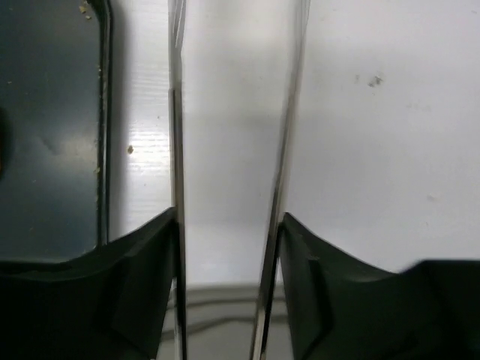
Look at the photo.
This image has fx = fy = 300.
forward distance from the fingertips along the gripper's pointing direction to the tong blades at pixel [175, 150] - 0.09 m
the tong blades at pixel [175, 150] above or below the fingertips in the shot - Above
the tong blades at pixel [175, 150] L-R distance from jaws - Left: 0.05 m
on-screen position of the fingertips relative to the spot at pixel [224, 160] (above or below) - Below
